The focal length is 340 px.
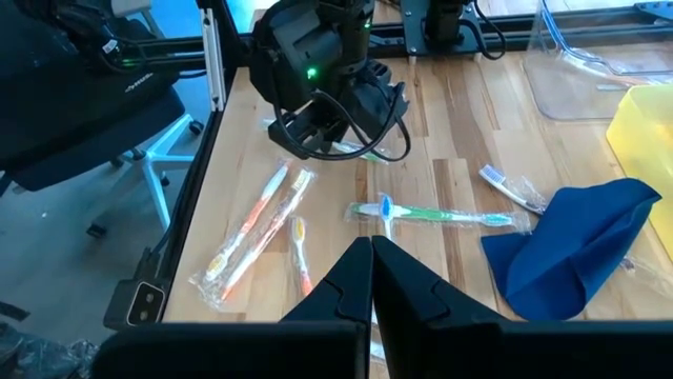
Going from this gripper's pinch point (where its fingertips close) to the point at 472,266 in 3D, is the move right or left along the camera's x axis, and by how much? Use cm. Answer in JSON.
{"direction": "right", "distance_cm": 13.1}

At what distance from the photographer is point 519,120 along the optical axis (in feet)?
1.577

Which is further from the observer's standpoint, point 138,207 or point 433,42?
point 138,207

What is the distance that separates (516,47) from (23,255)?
189.7 cm

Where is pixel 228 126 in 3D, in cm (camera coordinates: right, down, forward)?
(-17.7, -9.6, 52.3)

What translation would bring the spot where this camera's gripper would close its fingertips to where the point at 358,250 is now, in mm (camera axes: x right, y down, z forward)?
(-7, -2, -17)

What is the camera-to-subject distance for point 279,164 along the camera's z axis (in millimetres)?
473

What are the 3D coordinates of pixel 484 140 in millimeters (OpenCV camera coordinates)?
(193, -67, 467)

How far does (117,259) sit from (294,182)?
1.265 metres

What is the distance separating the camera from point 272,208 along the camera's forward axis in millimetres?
431

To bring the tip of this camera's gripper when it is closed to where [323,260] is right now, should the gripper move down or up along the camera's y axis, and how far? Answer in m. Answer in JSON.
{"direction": "down", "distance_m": 0.063}

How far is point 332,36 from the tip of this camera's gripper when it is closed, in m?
0.232

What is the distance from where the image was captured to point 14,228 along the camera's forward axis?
1.482 metres

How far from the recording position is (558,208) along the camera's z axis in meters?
0.377

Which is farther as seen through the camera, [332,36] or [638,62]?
[638,62]

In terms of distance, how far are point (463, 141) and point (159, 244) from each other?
0.410 m

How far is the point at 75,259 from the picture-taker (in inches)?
53.84

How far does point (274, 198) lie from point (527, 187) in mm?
316

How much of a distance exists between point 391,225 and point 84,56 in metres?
0.614

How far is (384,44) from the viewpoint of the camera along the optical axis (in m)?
0.567

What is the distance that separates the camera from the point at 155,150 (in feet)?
4.638

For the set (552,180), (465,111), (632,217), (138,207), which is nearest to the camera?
(632,217)

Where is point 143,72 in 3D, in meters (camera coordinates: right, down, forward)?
(-0.376, -0.219, 0.634)

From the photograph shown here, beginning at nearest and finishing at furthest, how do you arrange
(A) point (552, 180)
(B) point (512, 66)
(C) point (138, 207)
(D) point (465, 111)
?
1. (A) point (552, 180)
2. (D) point (465, 111)
3. (B) point (512, 66)
4. (C) point (138, 207)

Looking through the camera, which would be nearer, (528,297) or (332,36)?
(332,36)

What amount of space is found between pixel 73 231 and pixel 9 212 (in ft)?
1.234

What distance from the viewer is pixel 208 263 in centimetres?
40.0
